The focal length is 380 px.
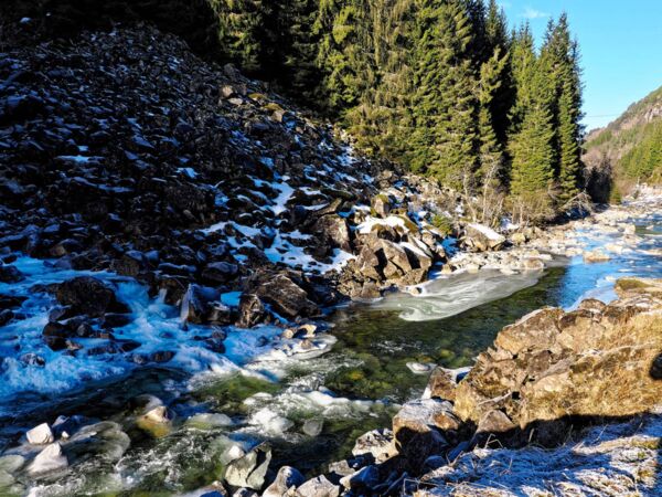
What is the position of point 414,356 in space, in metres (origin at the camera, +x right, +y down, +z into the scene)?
(2.45, 3.16, 11.01)

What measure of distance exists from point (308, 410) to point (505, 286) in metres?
14.1

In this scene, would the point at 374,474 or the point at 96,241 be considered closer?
the point at 374,474

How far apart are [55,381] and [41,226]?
7784 mm

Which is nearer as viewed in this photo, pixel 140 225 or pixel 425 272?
pixel 140 225

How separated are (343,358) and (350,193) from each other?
15151mm

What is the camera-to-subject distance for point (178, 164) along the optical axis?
20.5 meters

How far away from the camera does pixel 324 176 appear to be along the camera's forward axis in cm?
2586

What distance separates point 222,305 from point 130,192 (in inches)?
319

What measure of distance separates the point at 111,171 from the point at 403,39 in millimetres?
34096

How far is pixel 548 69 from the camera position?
42812 mm

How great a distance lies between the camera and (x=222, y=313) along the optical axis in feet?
40.4

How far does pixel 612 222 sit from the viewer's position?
140 feet

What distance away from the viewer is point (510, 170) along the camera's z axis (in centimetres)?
4175

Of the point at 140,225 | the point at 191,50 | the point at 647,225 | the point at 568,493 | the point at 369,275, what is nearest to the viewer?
the point at 568,493

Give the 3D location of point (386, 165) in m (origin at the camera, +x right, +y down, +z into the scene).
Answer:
(5.27, -7.89, 35.50)

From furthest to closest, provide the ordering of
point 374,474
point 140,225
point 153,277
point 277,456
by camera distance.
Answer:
point 140,225 → point 153,277 → point 277,456 → point 374,474

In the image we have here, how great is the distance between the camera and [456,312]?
1504 centimetres

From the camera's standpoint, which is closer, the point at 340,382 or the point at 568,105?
the point at 340,382

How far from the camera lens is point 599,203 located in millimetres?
64000

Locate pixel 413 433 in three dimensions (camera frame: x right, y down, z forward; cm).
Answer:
(131, 295, 599)

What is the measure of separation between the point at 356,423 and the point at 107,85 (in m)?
25.6

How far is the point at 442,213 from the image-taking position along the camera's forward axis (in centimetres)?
3028
